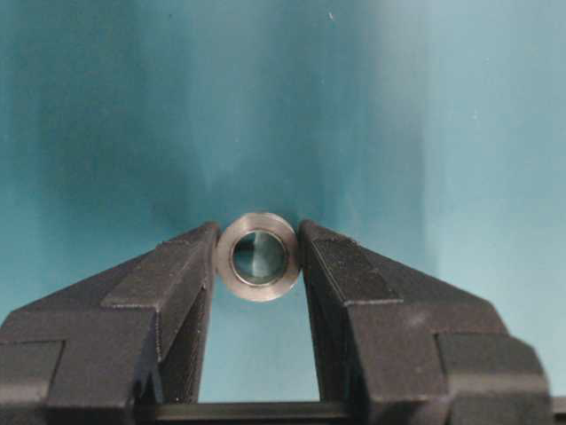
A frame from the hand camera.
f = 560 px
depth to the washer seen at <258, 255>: 163 mm
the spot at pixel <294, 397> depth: 169 mm
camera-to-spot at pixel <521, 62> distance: 163 mm
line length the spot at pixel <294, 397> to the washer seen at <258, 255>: 44 mm
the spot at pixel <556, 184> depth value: 167 mm
